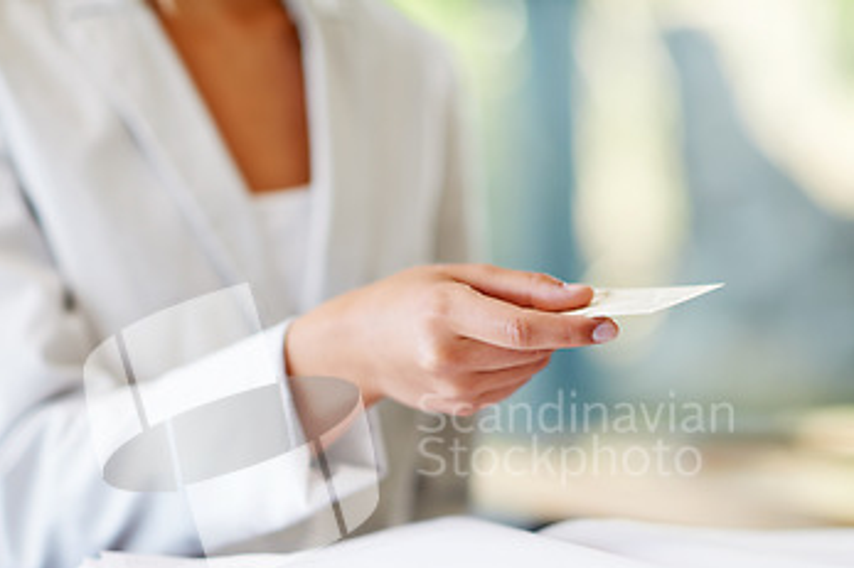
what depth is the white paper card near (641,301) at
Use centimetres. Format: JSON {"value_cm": 80.6}
